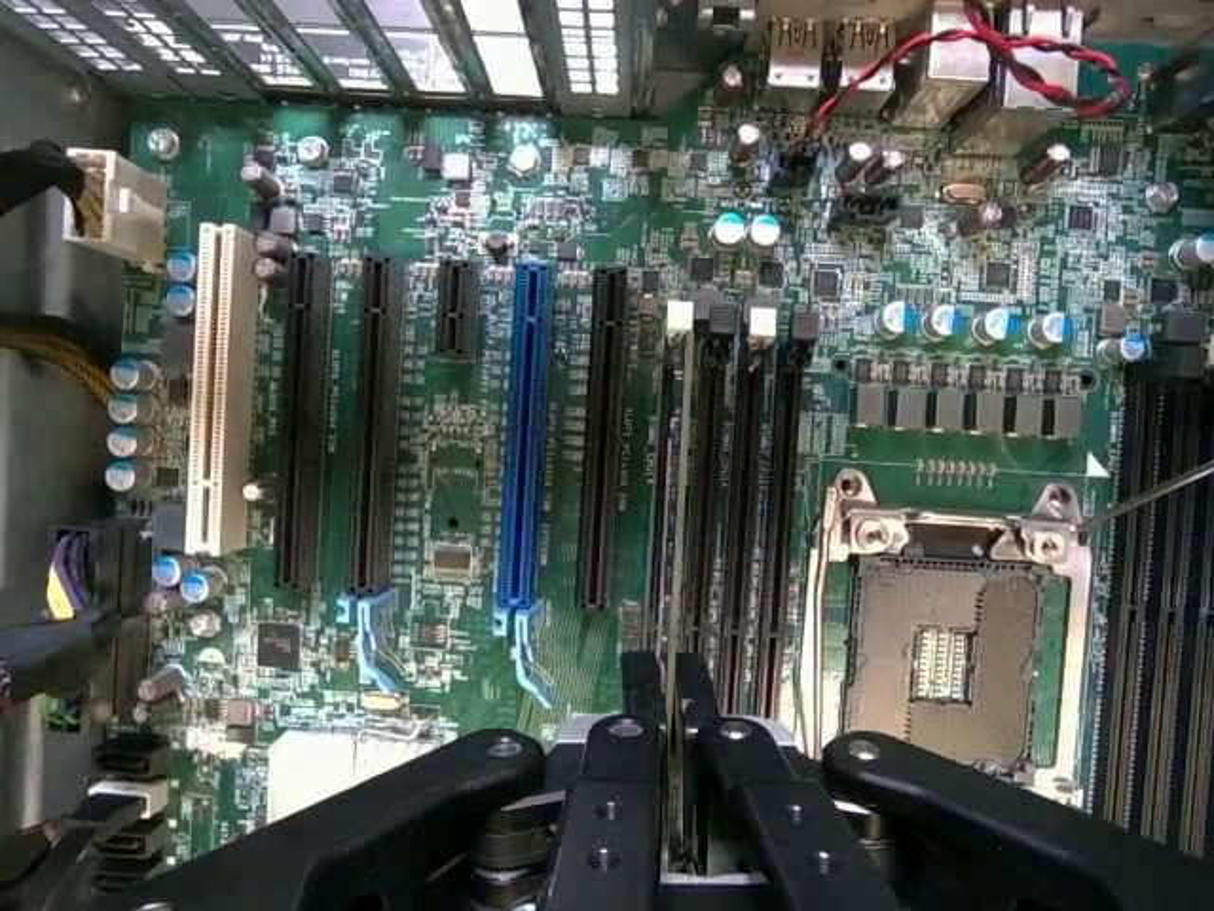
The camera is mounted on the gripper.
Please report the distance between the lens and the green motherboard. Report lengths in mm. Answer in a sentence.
The green motherboard sits 200 mm from the camera.
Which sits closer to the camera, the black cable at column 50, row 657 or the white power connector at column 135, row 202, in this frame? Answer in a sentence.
Depth-wise, of the black cable at column 50, row 657 and the white power connector at column 135, row 202, the nearer is the black cable.
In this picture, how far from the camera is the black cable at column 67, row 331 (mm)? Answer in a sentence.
The range from the camera to the black cable at column 67, row 331 is 190 mm.
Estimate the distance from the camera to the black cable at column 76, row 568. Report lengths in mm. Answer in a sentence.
The camera is separated from the black cable at column 76, row 568 by 175 mm.
